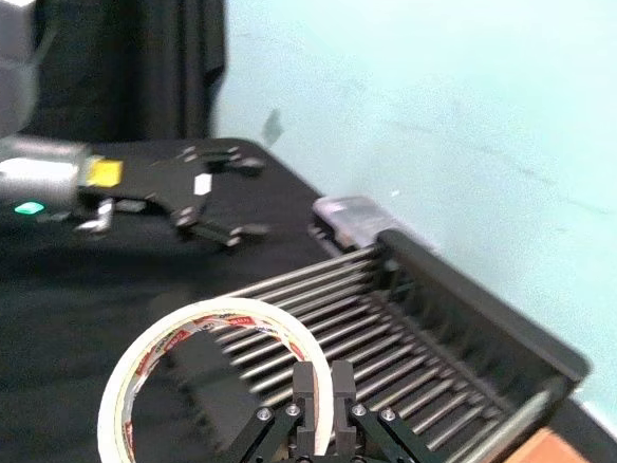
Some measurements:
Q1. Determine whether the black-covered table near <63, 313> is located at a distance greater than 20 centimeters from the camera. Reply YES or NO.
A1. YES

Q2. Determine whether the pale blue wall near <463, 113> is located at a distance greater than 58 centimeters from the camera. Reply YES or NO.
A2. NO

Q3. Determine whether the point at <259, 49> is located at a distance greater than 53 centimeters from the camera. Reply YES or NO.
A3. YES

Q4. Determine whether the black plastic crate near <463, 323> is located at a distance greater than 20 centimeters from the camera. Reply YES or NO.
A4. YES

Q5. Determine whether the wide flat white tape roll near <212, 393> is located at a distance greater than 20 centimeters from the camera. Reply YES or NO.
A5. YES

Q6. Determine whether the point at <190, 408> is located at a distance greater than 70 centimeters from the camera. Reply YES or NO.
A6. NO

